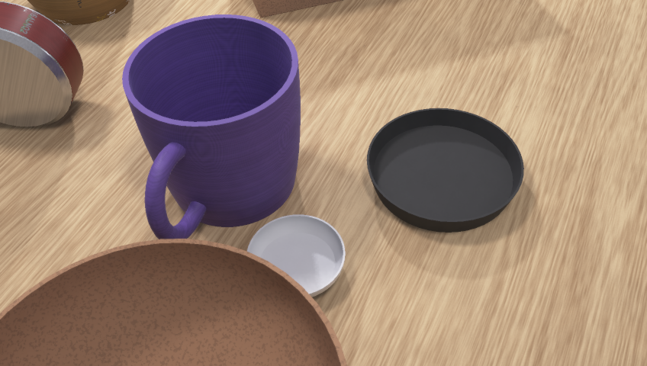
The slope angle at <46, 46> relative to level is 55 deg.
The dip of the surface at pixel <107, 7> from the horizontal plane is 68 deg.
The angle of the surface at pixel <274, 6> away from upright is 0 deg.
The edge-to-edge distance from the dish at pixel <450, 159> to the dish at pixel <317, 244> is 36 mm.
